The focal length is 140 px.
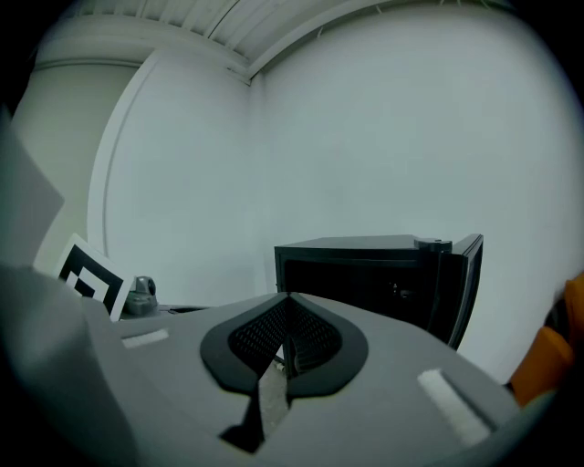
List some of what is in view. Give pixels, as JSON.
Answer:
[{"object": "fridge", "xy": [366, 274]}]

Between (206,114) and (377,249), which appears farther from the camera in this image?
(206,114)

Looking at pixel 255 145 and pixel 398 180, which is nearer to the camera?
pixel 398 180

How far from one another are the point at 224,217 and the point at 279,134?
70.3cm

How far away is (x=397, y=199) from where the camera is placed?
500mm

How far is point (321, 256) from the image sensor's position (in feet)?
0.987

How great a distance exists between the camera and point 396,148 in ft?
1.545

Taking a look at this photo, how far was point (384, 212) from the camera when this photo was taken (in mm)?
538

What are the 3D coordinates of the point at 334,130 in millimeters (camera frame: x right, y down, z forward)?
(228, -543, 639)

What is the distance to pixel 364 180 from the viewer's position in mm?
579

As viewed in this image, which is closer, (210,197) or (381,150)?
(381,150)

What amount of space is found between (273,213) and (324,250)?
67.6 centimetres

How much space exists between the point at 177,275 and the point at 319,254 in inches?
33.16

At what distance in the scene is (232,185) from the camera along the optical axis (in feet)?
3.058

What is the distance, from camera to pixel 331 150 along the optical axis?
661 mm

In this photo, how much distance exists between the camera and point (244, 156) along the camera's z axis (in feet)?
3.279

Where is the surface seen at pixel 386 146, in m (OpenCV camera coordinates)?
(0.426, -0.382, 0.497)

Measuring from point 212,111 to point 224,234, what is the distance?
989 millimetres
